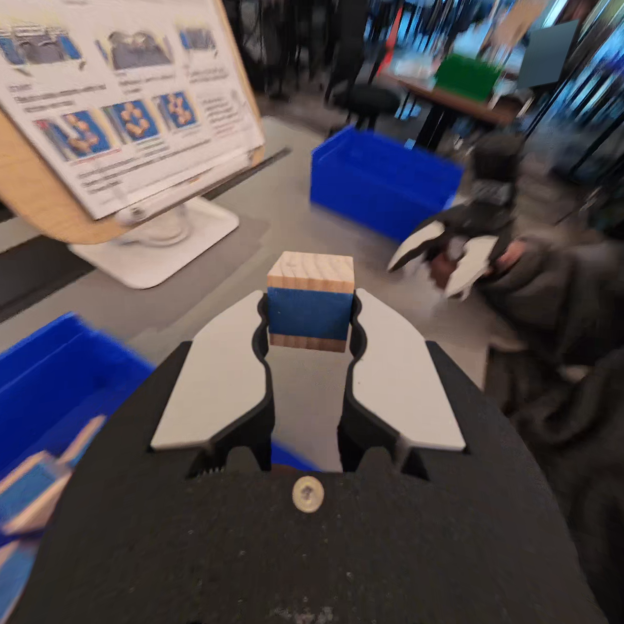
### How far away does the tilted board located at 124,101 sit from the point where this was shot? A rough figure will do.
27 cm

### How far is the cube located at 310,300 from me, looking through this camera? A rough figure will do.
12 cm

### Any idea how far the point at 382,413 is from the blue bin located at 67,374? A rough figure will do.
32 cm

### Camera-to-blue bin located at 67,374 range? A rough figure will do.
25 cm

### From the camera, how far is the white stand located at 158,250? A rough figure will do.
42 cm

